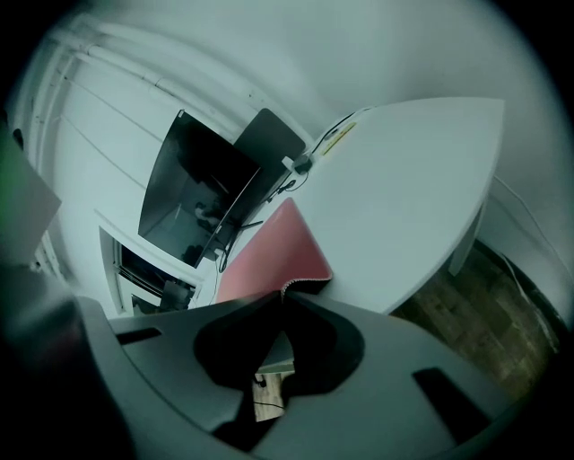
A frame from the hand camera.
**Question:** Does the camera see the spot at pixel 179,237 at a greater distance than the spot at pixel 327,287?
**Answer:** yes

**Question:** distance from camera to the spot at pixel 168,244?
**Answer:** roughly 21.5in

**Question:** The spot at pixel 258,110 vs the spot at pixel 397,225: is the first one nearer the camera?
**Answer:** no

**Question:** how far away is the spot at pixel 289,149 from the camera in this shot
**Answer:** roughly 20.9in

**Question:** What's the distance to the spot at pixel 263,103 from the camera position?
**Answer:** roughly 17.7in

